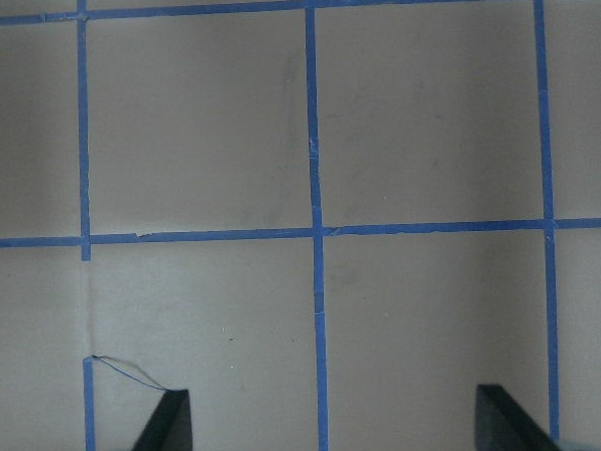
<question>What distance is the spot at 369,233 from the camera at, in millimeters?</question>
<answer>489 mm.</answer>
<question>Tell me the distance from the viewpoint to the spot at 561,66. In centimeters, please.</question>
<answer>48.7 cm.</answer>
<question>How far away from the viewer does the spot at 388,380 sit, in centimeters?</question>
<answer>48.7 cm.</answer>
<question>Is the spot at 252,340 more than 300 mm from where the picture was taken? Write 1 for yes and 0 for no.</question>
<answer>1</answer>
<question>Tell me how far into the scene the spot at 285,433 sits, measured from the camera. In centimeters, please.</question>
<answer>48.9 cm.</answer>
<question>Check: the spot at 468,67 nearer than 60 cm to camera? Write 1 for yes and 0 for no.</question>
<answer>1</answer>
